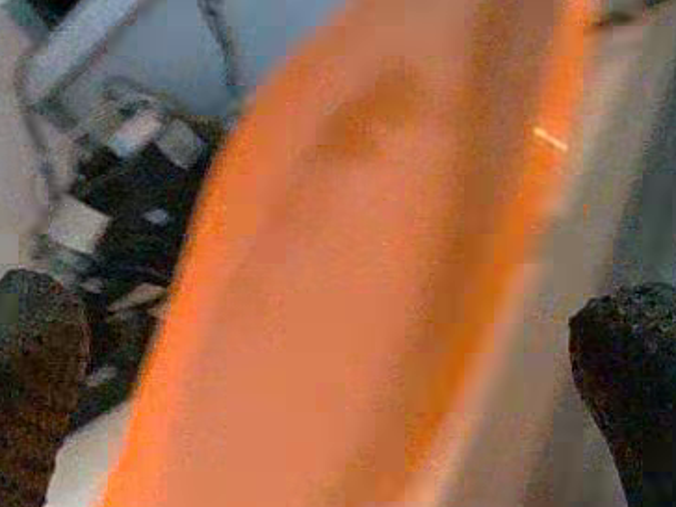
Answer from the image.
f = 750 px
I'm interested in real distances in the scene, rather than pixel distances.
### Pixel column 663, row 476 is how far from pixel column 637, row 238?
24.3 cm

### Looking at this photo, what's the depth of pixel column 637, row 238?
30.8 cm

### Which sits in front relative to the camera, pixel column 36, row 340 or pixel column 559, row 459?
pixel column 36, row 340

